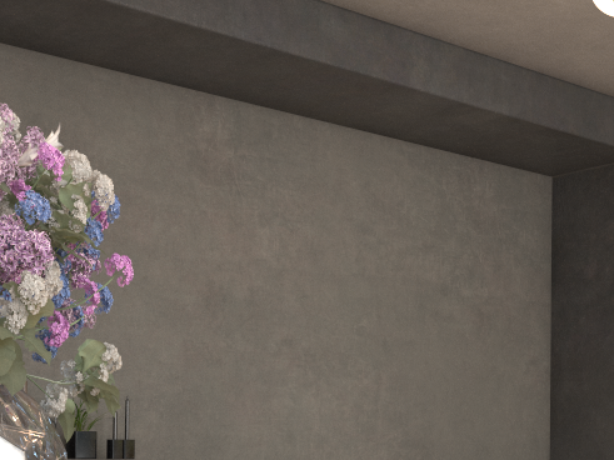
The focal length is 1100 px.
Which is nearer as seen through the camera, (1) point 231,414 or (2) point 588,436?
(1) point 231,414

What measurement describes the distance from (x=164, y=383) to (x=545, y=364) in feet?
10.1

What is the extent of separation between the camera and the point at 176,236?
579 centimetres

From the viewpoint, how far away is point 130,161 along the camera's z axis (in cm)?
568

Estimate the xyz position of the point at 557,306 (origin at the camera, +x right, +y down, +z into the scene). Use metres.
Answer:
(1.71, 0.53, 7.65)

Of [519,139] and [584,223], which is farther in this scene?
[584,223]

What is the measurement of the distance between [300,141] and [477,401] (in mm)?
2064

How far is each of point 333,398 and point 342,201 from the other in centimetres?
115

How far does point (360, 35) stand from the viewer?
5788 mm

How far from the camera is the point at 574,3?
18.7ft

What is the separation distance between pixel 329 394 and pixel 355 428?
28cm

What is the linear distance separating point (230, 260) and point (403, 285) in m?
1.30

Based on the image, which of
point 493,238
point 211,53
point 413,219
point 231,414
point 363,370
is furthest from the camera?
point 493,238

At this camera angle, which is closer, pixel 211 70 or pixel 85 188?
pixel 85 188

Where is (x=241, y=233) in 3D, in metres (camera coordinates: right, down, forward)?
(-0.35, 0.02, 6.07)

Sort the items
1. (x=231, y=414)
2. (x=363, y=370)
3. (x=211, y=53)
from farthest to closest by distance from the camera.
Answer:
(x=363, y=370) > (x=231, y=414) > (x=211, y=53)

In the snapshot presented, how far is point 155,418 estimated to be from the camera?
5.54 meters

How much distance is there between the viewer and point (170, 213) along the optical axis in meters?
5.79

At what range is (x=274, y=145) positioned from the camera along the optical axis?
20.7 ft

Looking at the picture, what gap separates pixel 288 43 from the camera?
18.0 ft

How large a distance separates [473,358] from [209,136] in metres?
2.33

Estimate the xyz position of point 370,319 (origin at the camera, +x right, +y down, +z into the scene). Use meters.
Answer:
(0.38, 0.53, 6.59)

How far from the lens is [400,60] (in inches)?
234
